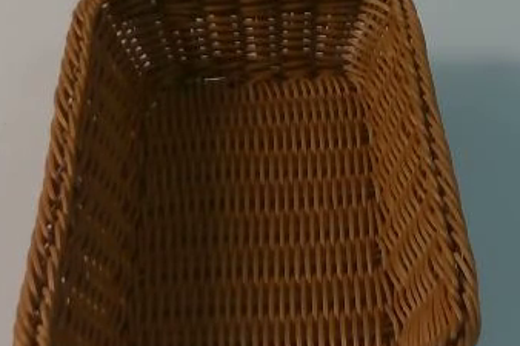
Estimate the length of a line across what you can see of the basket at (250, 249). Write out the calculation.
Physical span ≈ 19.3 cm
Edges: (40, 202), (457, 194)
Apparent span = √((457 - 40)² + (202 - 194)²) = 417 px
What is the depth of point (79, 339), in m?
0.416
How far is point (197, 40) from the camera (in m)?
0.569
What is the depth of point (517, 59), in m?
0.624
